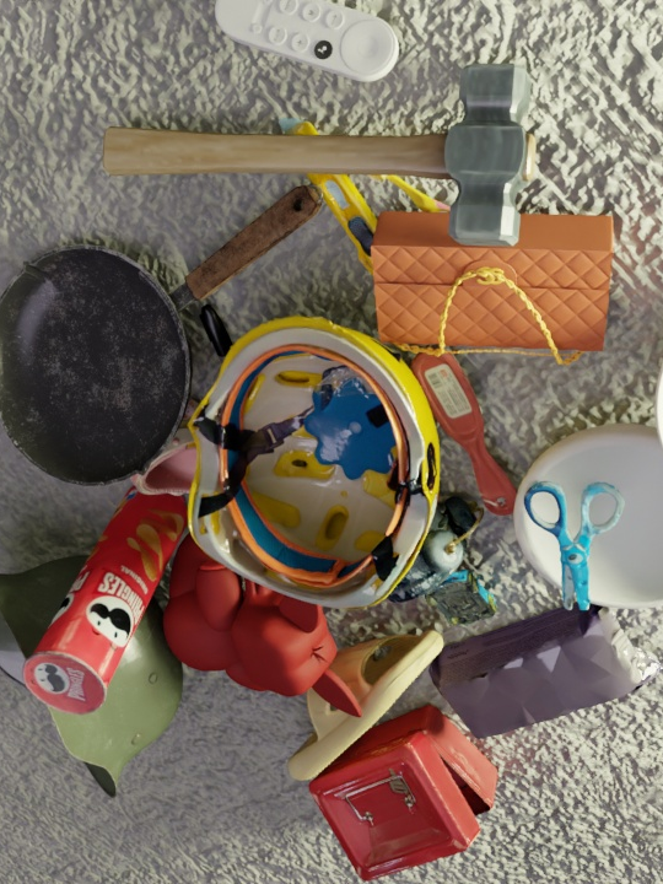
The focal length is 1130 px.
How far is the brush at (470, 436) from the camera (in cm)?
94.6
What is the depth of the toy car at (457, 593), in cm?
103.1
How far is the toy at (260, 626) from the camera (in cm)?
105.5
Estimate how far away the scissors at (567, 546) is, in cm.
92.1
